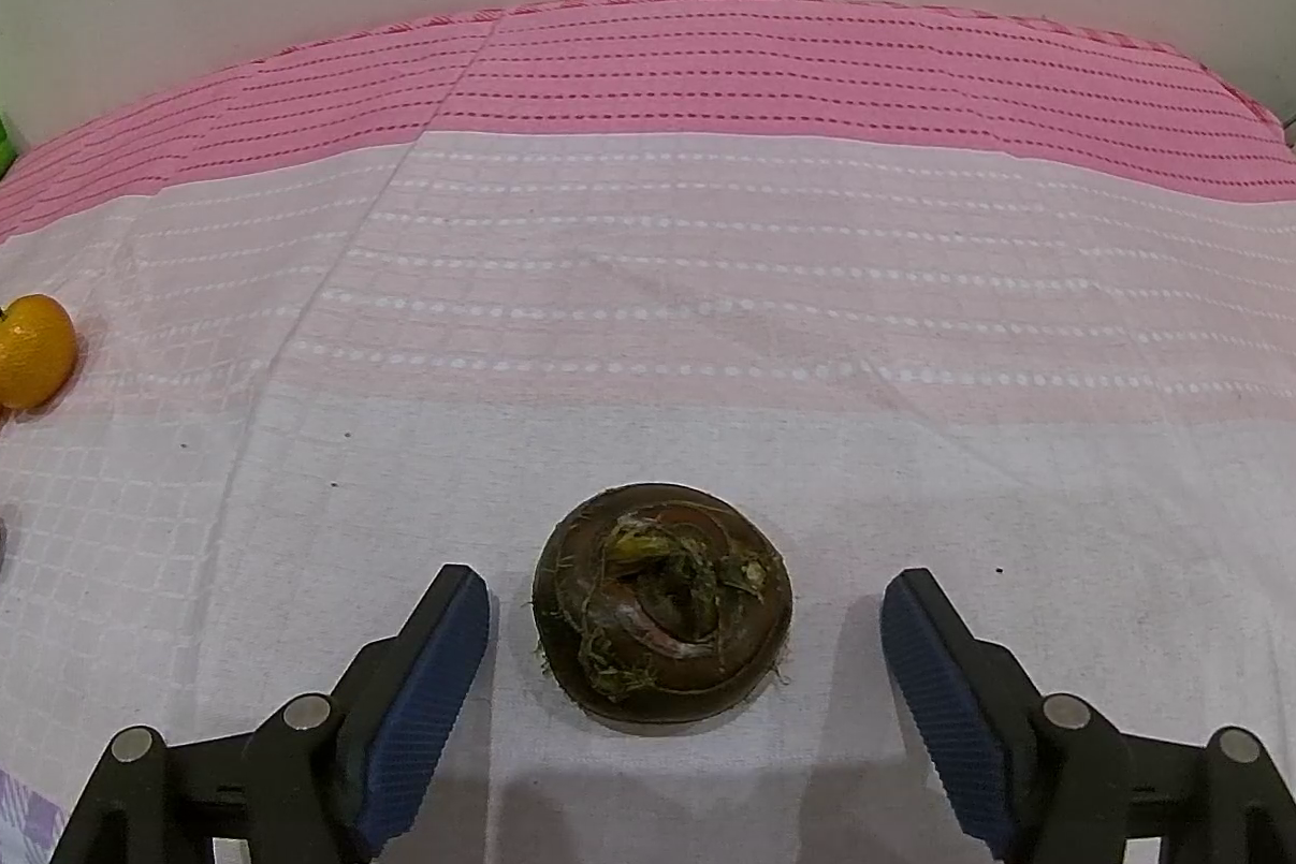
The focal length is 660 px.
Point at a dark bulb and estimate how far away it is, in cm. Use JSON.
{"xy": [664, 630], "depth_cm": 9.4}
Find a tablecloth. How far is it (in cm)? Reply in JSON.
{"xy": [796, 281], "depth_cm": 17.4}
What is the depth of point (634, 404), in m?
0.148
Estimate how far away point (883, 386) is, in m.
0.152
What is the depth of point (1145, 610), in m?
0.114
